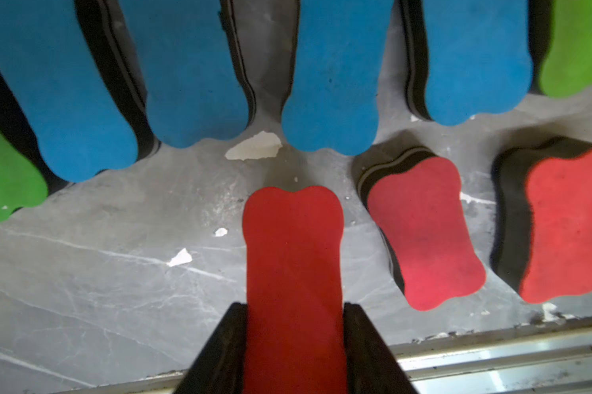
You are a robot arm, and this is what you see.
> i need the depth for the red eraser at (295, 362)
A. 5.9 inches
B. 3.2 inches
B. 3.2 inches
